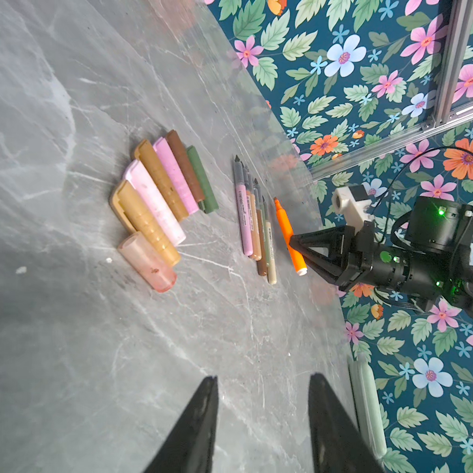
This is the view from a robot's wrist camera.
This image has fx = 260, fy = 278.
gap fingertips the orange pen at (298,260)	12in
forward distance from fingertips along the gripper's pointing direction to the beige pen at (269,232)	10in
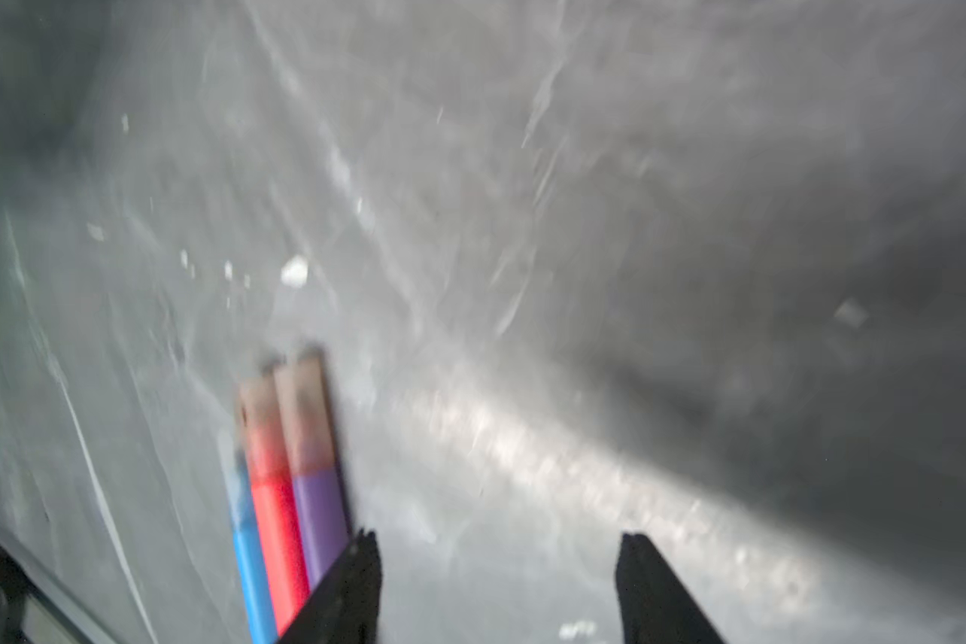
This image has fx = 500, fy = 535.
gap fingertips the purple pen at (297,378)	4in
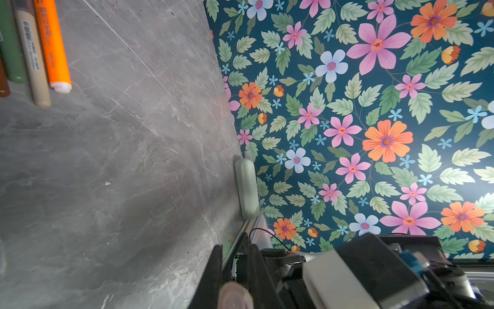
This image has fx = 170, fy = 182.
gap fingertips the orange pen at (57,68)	9in
